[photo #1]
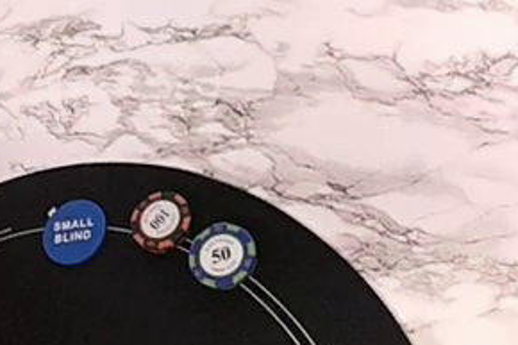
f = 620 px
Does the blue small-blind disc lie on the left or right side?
left
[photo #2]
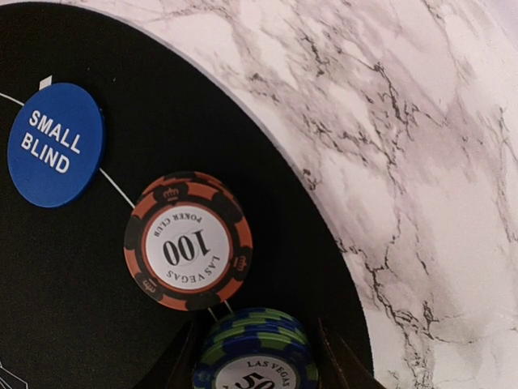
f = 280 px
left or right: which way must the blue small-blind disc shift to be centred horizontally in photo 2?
right
